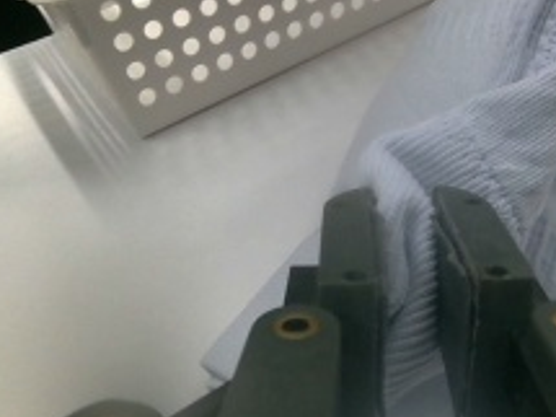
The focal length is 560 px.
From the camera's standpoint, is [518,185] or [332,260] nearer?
[332,260]

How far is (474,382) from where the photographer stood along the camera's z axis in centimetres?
7.5

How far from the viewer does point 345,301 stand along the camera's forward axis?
76 millimetres

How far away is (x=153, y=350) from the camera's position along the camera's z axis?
21.3 centimetres

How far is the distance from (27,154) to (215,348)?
18.7 cm

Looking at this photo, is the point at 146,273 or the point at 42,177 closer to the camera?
the point at 146,273

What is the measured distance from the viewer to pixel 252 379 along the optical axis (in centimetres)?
6.2

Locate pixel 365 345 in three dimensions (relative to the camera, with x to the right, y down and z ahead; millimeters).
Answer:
(12, 19, 77)

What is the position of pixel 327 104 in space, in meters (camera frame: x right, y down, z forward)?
(0.027, -0.055, 0.299)

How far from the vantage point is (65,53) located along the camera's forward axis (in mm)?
417

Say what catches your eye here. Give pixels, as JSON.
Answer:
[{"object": "garment", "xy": [528, 73]}]

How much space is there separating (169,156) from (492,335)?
243 mm

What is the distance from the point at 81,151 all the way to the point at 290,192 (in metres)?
0.130

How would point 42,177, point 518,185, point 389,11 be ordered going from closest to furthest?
point 518,185
point 42,177
point 389,11

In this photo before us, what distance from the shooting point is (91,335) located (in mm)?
226

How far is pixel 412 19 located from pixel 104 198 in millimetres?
212

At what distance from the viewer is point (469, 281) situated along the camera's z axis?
0.246 feet

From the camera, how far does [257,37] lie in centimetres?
30.8
